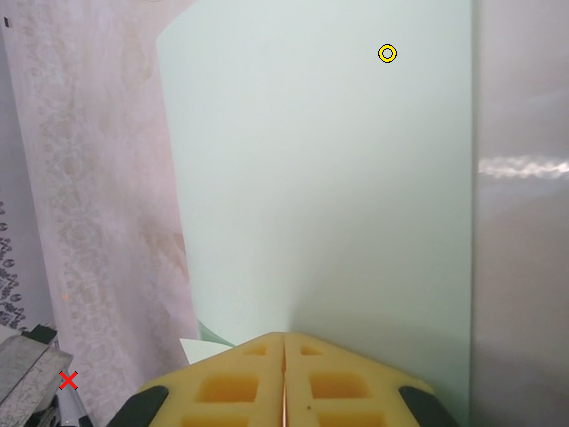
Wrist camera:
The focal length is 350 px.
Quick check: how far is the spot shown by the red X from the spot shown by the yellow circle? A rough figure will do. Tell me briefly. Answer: I'd say 64 cm.
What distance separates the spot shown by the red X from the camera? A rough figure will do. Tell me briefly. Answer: It's 53 cm away.
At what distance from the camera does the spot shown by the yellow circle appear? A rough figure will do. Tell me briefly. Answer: Around 6 cm.
